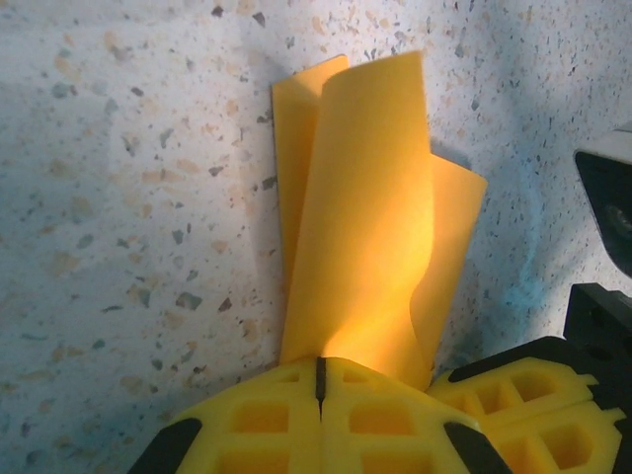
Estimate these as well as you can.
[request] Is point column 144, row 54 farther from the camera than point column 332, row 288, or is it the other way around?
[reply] Point column 332, row 288.
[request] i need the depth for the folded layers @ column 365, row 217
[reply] 8 centimetres.
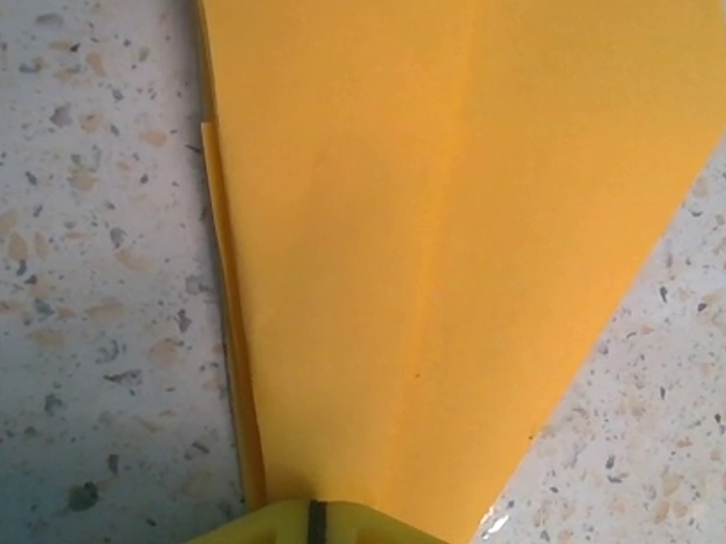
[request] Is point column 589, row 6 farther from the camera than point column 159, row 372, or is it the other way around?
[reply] Point column 589, row 6.
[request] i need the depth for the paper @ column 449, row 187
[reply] 11 centimetres.
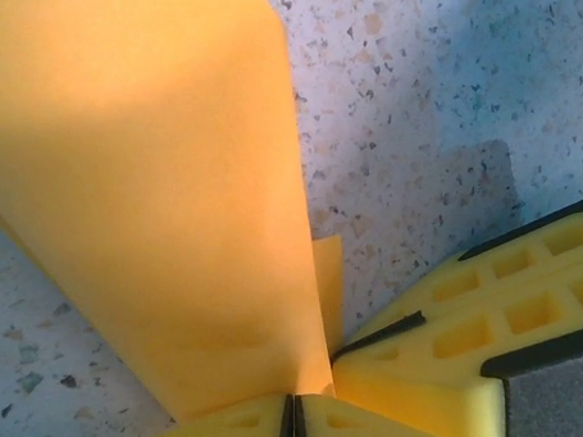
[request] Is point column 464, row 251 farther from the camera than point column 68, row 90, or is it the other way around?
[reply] Point column 464, row 251.
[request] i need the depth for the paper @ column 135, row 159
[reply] 7 centimetres.
